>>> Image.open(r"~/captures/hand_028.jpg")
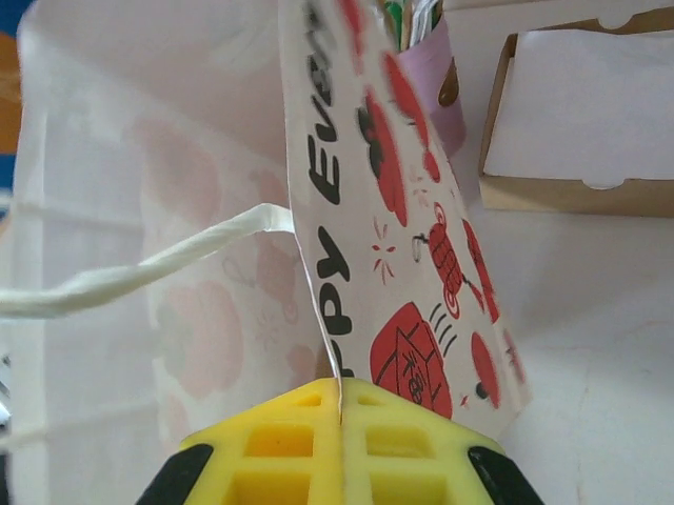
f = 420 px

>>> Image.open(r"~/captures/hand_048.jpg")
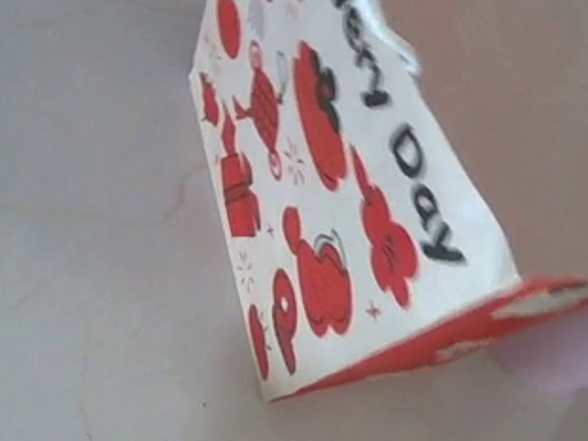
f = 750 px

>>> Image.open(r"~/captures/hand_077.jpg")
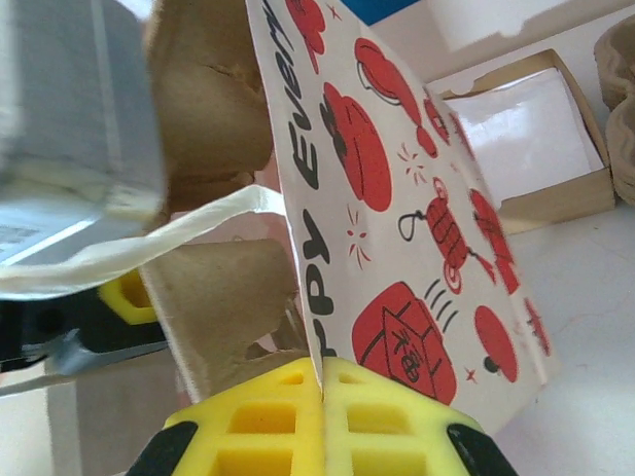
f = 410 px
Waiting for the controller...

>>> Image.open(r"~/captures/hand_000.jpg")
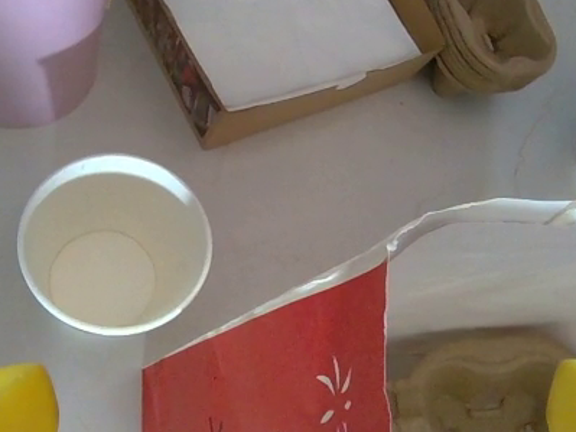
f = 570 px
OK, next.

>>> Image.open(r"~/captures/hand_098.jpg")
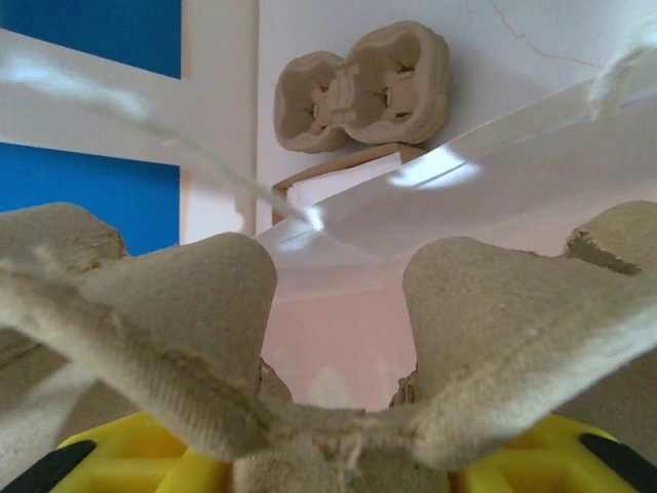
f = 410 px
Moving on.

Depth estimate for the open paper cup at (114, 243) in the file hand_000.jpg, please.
Depth: 0.356 m.
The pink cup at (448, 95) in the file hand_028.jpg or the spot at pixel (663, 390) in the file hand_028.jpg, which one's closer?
Should be the spot at pixel (663, 390) in the file hand_028.jpg.
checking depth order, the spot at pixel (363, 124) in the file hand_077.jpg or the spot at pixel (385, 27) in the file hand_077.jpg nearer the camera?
The spot at pixel (363, 124) in the file hand_077.jpg is in front.
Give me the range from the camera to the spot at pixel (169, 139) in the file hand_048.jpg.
It's 0.460 m away.
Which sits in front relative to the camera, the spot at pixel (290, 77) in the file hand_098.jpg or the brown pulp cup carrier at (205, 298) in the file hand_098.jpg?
The brown pulp cup carrier at (205, 298) in the file hand_098.jpg is in front.
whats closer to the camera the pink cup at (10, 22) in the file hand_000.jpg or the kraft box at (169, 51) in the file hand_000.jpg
Should be the pink cup.
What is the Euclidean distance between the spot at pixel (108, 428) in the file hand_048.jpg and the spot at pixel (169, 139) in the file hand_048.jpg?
It comes to 0.170 m.
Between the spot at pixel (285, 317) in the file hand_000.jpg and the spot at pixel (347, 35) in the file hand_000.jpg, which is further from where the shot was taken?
The spot at pixel (347, 35) in the file hand_000.jpg is farther.
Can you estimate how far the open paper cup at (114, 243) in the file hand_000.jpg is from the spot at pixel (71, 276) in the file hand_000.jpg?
Straight line: 0.032 m.
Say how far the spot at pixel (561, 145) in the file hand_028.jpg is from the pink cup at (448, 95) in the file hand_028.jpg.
About 0.124 m apart.
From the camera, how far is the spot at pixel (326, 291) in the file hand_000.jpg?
It's roughly 0.138 m from the lens.
